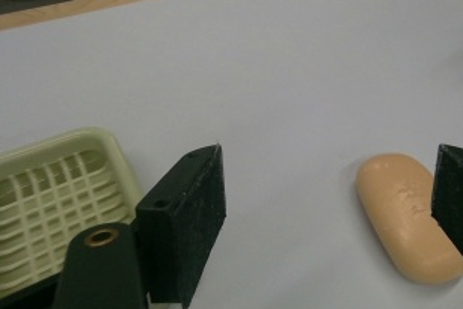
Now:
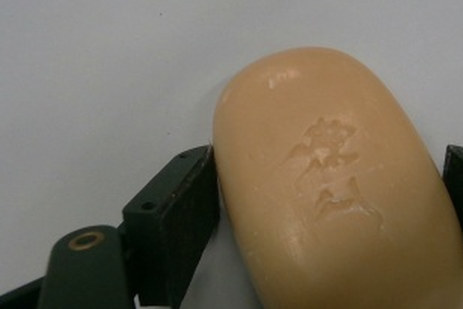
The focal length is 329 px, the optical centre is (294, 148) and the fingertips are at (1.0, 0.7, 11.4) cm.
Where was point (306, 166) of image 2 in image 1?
[405, 197]
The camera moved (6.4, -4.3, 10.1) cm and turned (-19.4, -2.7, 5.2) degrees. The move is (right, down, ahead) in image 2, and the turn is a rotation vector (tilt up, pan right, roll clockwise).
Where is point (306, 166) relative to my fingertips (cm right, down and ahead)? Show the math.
Same point in image 1: (405, 197)
Lens distortion: small
With the camera's turn undone = (405, 197) rotated by (19.4, 2.7, -5.2) degrees = (423, 73)
Parallax in x = 423 − 306 = 117 px
Pixels from centre = 423 − 294 = 129 px
Depth = (focal length × move right − pixels from centre × move ahead) ÷ parallax = (329 × 6.4 − 129 × 10.1) ÷ 117 = (2105.6 − 1302.9) ÷ 117 = 802.7 ÷ 117 = 6.9 cm
Right of the camera = (x − centre x) × depth ÷ focal length = (306 − 294) × 6.9 ÷ 329 = 0.3 cm
Down from the camera = (y − centre y) × depth ÷ focal length = (166 − 148) × 6.9 ÷ 329 = 0.4 cm
From the fingertips = (right, down, depth) − fingertips = (0.3, 0.4, 6.9) − (1.0, 0.7, 11.4) = (-0.7, -0.3, -4.5) cm
If I closed now, would that point be between the fingertips? maybe
